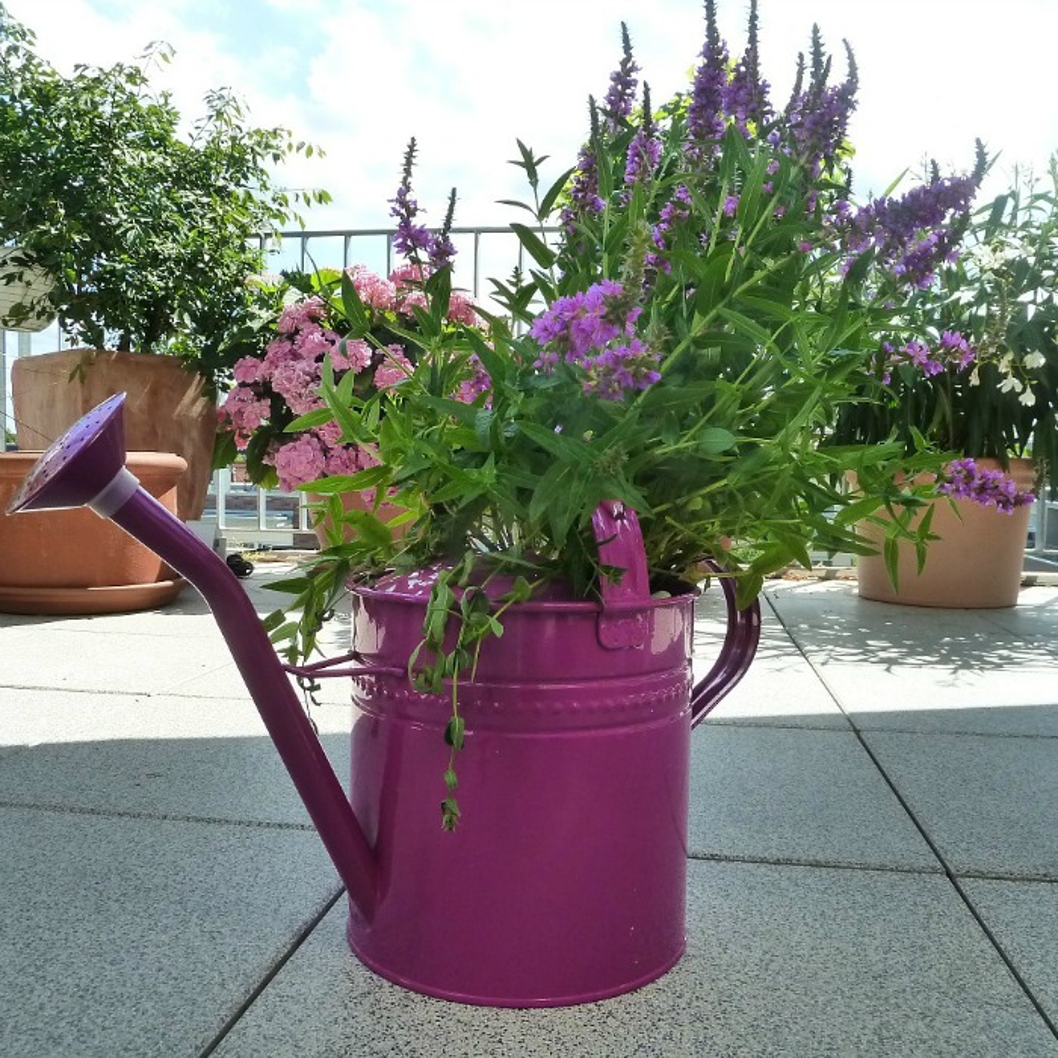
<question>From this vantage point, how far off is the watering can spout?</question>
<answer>939 mm</answer>
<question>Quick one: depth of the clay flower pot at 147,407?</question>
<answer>2778 mm</answer>
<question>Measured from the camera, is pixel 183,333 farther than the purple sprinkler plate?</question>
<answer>yes</answer>
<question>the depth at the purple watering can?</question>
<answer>940 mm</answer>
